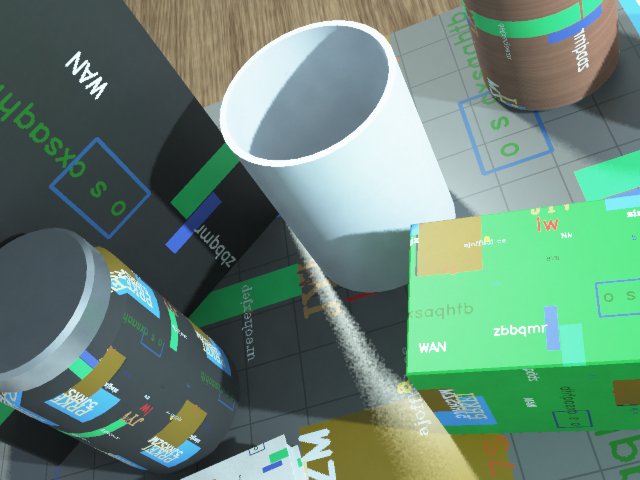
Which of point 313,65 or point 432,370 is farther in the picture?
point 313,65

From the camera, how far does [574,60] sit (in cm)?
36.7

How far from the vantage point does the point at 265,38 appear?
1821mm

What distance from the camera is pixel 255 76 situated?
1.126ft

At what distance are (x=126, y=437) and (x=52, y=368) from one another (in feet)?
0.202

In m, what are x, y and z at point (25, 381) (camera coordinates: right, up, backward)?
(-0.109, -0.053, -0.274)

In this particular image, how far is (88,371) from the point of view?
0.925 ft

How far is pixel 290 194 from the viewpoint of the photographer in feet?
1.032

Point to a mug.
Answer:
[351,178]

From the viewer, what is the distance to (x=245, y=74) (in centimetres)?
33.8

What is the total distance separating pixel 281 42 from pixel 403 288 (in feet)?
0.444

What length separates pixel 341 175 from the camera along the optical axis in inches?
11.88

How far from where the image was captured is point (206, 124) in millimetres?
365

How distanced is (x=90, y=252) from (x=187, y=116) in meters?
0.096

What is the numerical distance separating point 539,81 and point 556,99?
1.7cm

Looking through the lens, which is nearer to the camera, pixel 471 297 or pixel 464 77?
pixel 471 297

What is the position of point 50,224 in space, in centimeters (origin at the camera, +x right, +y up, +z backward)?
(-12.0, 0.7, -32.8)

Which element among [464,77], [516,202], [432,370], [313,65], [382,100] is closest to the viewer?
[432,370]
